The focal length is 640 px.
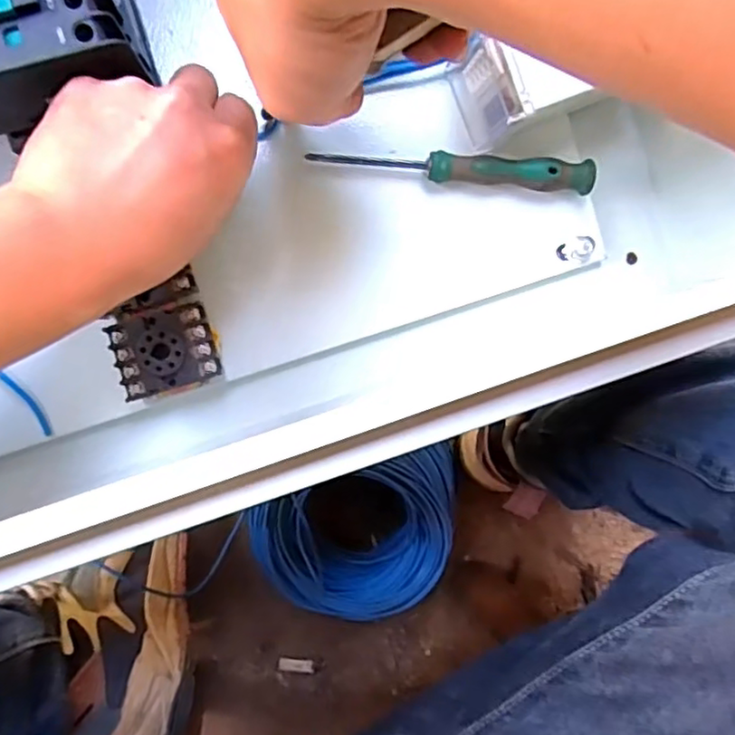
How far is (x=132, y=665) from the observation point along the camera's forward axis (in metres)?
0.485

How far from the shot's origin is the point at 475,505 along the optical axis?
2.224 feet

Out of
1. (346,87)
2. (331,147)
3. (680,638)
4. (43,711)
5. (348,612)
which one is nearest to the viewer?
(346,87)

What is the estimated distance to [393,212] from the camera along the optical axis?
0.363 meters

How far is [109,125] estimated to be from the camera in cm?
25.2

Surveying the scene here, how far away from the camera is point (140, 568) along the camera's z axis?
0.538m

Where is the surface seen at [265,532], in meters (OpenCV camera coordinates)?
(-0.092, 0.150, 0.576)

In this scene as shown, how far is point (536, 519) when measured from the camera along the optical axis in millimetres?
698

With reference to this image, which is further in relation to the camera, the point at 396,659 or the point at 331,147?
the point at 396,659

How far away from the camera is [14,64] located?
246mm

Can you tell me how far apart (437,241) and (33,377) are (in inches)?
9.27

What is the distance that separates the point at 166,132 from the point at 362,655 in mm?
580

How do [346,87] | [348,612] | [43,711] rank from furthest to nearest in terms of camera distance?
[348,612] → [43,711] → [346,87]

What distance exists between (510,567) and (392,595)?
0.516 feet

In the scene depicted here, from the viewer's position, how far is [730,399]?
0.346 metres

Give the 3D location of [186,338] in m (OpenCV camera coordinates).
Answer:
(-0.095, -0.015, 0.331)

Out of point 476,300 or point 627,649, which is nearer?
point 627,649

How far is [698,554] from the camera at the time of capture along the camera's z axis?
0.922 feet

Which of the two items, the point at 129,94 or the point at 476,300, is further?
the point at 476,300

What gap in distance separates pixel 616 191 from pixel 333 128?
175 millimetres

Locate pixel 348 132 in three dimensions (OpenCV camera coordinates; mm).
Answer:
(-10, -132, 356)

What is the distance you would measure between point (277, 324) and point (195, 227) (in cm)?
9.4

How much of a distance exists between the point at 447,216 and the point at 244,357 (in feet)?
0.466
